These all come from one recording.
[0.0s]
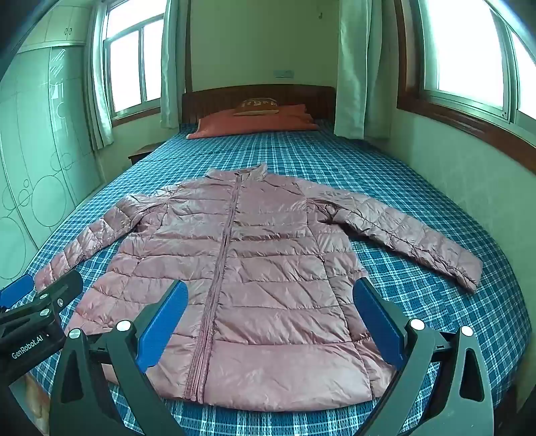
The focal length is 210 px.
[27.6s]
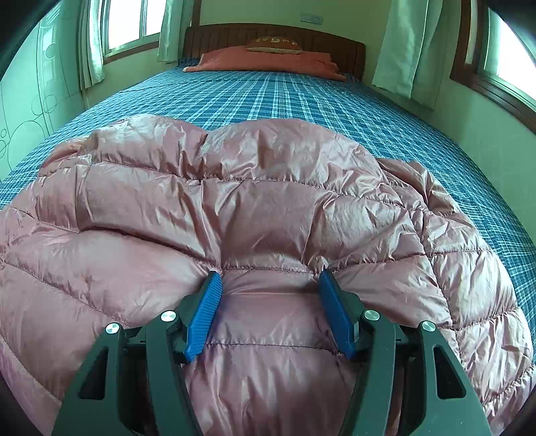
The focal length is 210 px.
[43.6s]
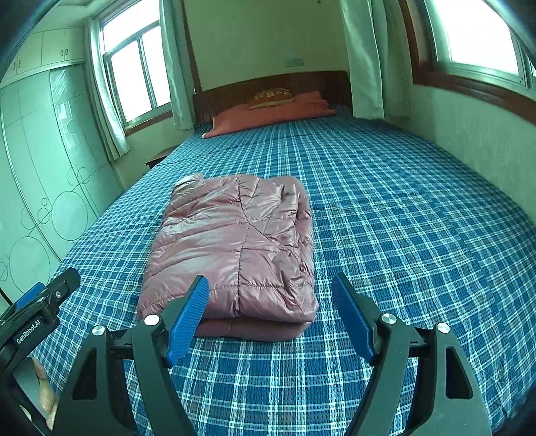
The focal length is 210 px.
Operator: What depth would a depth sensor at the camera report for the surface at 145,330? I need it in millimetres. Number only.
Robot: 69
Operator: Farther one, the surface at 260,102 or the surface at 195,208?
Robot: surface at 260,102
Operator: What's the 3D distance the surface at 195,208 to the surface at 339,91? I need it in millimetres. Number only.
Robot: 1937
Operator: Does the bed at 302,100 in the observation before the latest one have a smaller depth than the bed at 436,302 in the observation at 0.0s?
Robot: nope
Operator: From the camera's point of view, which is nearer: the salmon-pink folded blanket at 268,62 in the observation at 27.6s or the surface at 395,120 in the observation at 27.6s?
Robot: surface at 395,120 in the observation at 27.6s
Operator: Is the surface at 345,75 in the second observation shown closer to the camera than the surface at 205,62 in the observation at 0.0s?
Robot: yep
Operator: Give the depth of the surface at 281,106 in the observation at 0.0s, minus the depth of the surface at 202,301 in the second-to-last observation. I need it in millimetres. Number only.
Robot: 1370
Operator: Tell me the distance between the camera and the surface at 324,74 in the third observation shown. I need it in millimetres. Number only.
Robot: 1530
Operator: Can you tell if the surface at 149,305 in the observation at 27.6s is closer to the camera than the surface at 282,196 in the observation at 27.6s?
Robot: yep
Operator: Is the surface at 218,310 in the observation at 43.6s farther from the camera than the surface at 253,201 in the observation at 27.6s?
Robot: yep
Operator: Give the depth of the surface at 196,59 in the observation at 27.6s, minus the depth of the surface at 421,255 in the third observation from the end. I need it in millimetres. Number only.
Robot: 793
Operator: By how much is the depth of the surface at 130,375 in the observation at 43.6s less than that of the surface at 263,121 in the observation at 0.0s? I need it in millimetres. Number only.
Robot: 1150
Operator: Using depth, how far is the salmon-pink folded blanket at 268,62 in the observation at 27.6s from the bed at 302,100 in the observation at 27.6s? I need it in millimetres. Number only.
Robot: 843
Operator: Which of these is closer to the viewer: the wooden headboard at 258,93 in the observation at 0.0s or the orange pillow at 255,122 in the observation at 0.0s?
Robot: orange pillow
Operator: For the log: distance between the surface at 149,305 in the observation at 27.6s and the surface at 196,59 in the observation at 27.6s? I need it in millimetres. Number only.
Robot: 1758
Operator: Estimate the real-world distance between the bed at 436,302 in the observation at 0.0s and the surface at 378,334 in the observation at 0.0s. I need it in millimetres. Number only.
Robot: 303
